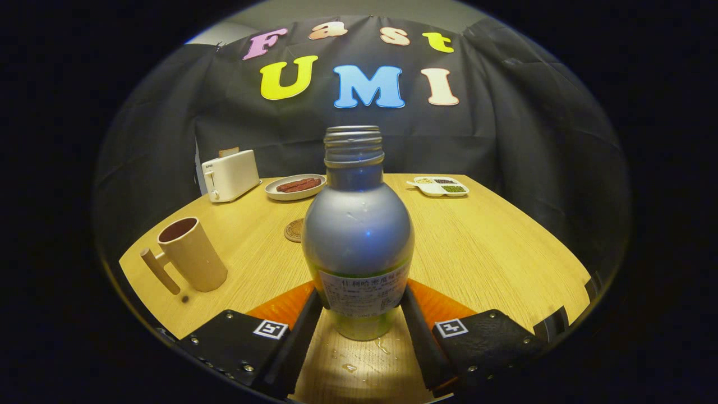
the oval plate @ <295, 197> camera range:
44 centimetres
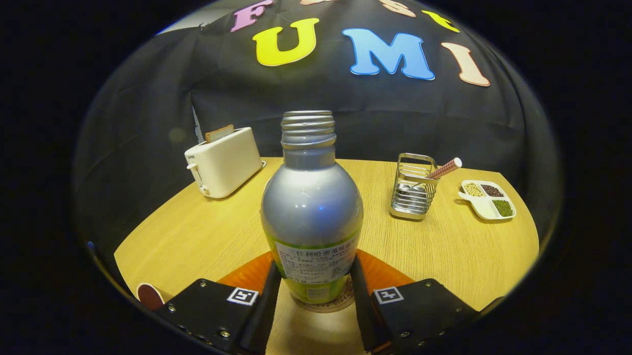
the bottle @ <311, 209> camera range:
7 centimetres
